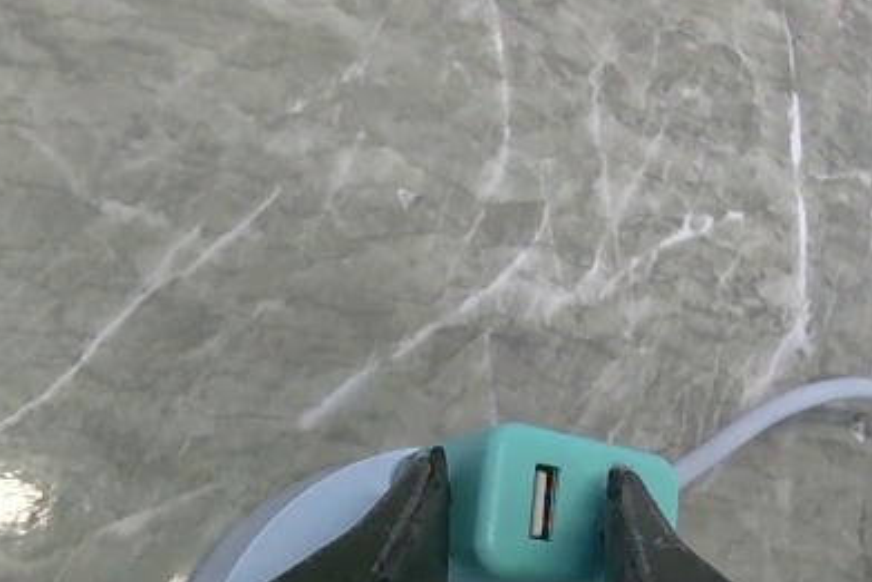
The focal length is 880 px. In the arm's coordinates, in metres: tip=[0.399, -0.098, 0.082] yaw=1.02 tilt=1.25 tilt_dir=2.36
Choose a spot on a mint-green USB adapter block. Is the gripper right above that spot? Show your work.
Mint-green USB adapter block: at (534, 509)
Spot straight below the gripper: (533, 483)
Offset right in the image ~ 0.000 m
Offset up in the image ~ -0.005 m
Image right, in the arm's axes = (cos(yaw), sin(yaw)) = (cos(1.02), sin(1.02)) = (0.523, 0.852)
Image up, in the arm's axes = (-sin(yaw), cos(yaw)) = (-0.852, 0.523)
Move = offset right * image right + offset up * image up = 0.000 * (0.523, 0.852) + (-0.005) * (-0.852, 0.523) = (0.004, -0.003) m
Goal = tip + move = (0.399, -0.098) + (0.004, -0.003) = (0.403, -0.101) m
Distance to move = sqrt(0.004**2 + (-0.003)**2) = 0.005 m
Lined up (within 0.02 m)? 0.005 < 0.02, so yes
